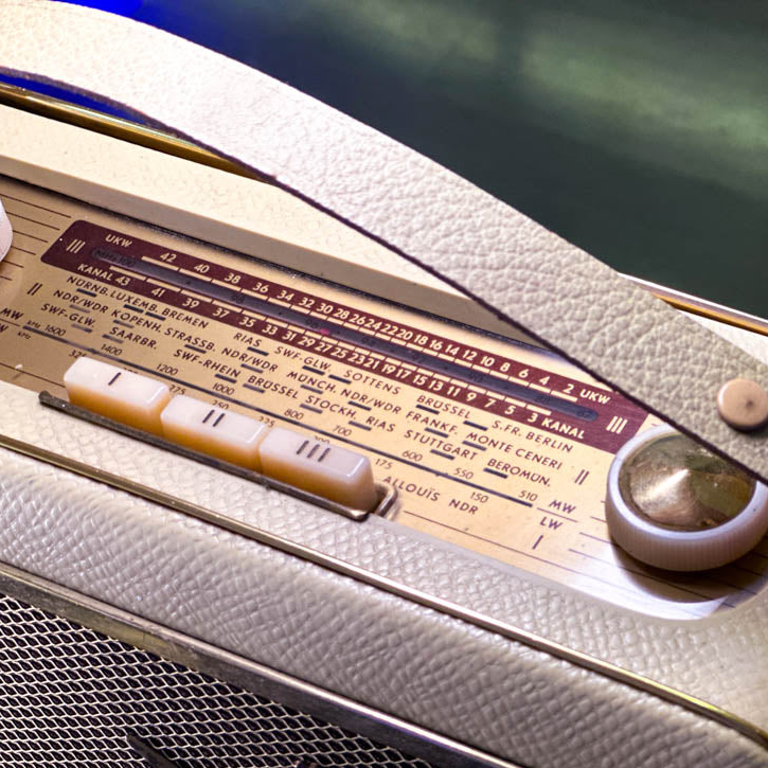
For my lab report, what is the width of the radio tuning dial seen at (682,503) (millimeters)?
about 36 millimeters

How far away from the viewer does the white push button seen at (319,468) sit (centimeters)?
about 44.3 centimeters

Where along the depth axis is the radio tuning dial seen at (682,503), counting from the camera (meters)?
about 0.437 meters

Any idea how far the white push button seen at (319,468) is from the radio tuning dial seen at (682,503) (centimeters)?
about 8.1 centimeters

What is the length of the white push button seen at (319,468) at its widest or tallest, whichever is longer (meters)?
about 0.028 meters

